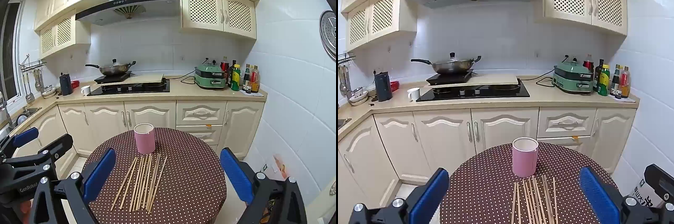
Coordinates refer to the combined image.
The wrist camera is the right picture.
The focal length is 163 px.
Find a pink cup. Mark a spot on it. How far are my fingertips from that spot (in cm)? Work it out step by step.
Where the fingertips would meet: at (514, 165), depth ~ 13.1 cm
Pink cup: at (525, 156), depth ~ 47.0 cm
Ahead = object depth - fingertip depth = 47.0 - 13.1 = 33.9 cm
Right of the fingertips ~ 3.3 cm
Down from the fingertips ~ 6.6 cm
Straight-line distance = sqrt(ahead**2 + right**2 + down**2) = sqrt(33.9**2 + 3.3**2 + 6.6**2) = 34.7 cm
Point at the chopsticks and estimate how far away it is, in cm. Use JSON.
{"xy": [536, 217], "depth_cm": 36.6}
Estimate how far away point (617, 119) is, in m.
1.023
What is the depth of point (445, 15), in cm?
109.3
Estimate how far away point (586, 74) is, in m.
0.975
